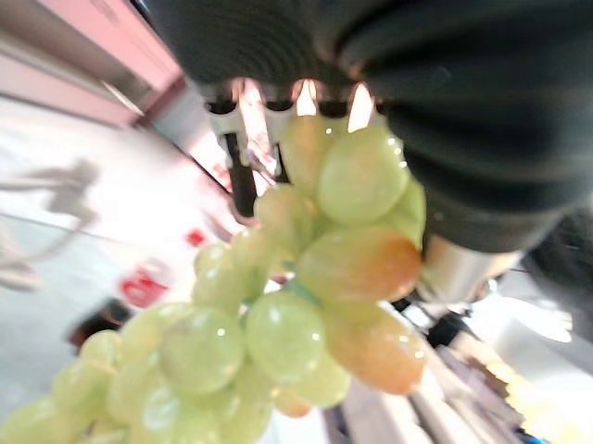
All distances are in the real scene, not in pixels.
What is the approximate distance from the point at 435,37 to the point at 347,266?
0.061 metres

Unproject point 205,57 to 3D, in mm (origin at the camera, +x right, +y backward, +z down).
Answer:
(-27, -80, -50)

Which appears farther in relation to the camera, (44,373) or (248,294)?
(44,373)

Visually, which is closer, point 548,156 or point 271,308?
point 548,156

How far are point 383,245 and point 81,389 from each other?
0.362 ft

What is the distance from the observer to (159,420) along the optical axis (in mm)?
80

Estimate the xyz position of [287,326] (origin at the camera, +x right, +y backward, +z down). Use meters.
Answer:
(-0.005, -0.090, 0.028)

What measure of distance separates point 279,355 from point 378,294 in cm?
3.6

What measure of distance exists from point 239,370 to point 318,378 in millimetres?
26

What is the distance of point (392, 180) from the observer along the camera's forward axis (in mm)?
91

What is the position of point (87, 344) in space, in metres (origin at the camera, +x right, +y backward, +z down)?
(-0.080, -0.107, 0.039)

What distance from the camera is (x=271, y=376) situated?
0.090m

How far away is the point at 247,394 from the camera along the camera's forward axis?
9.2 cm

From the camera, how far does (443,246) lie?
7.7cm

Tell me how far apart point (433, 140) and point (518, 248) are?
0.036 metres

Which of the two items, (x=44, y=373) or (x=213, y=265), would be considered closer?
(x=213, y=265)

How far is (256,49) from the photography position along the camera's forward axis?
0.075m

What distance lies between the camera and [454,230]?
0.071 m

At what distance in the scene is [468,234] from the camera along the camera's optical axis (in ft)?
0.227

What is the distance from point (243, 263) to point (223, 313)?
1.9 centimetres

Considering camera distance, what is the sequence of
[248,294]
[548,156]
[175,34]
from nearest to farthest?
[548,156] < [175,34] < [248,294]

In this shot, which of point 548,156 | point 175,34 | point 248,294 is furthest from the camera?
point 248,294

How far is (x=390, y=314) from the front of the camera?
0.092m
